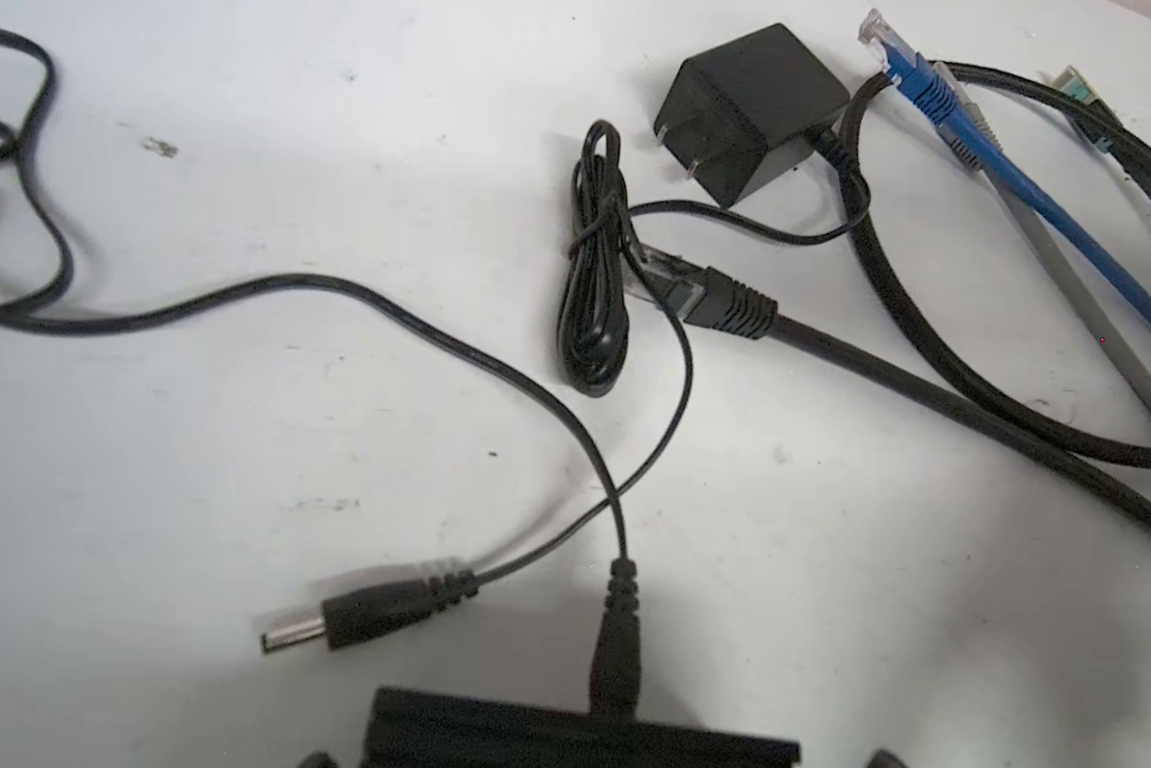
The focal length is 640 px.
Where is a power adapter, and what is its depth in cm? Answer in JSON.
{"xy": [751, 106], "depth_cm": 17.8}
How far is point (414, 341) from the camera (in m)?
0.141
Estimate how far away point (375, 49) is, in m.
0.175
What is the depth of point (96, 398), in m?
0.115
